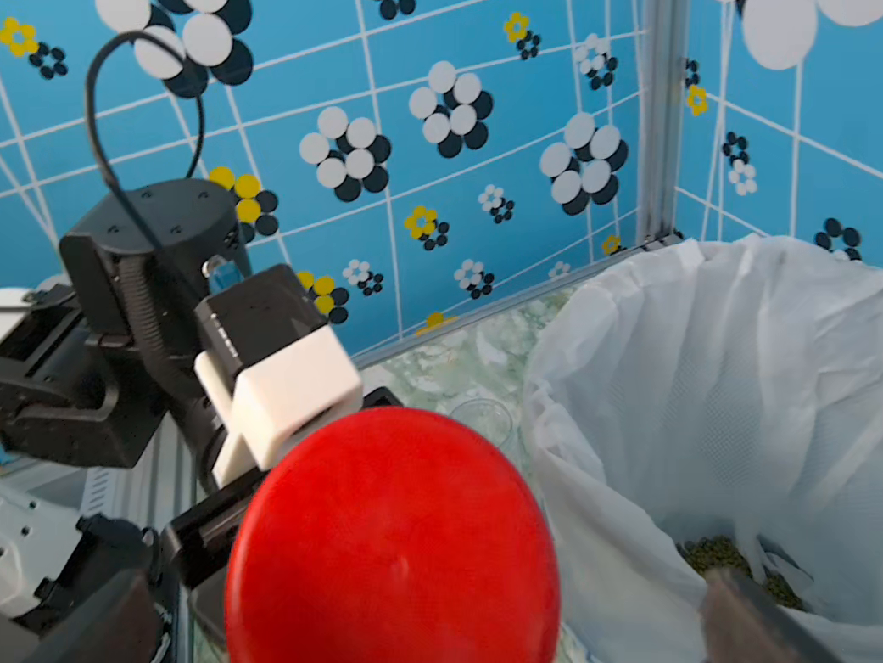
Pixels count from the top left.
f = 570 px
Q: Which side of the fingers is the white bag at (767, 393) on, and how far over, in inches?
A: Right by 9.5 inches.
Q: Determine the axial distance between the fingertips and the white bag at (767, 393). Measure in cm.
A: About 25.7 centimetres.
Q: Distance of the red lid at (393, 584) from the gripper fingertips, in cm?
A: About 0.7 centimetres.
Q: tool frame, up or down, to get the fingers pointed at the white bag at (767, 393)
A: Down.
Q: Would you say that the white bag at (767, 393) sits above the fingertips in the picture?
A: Yes.
